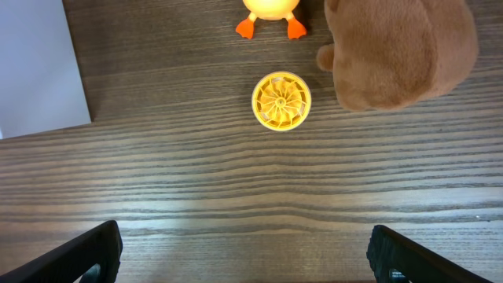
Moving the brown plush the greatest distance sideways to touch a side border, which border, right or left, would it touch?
left
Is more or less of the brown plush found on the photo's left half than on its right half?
less
